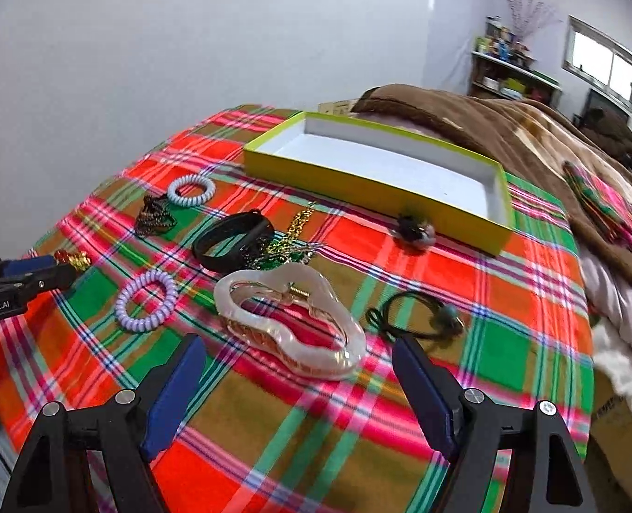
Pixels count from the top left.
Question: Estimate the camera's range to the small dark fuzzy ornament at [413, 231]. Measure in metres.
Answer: It's 0.224 metres away.

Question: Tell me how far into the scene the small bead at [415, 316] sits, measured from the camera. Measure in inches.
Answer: 7.2 inches, roughly.

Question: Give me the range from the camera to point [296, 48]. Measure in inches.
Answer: The depth is 34.8 inches.

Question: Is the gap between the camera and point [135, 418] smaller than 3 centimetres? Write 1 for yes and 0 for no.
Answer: 0

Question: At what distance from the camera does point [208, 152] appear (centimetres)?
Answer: 34.3 centimetres.

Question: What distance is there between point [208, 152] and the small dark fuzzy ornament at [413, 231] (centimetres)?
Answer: The distance is about 27.8 centimetres.

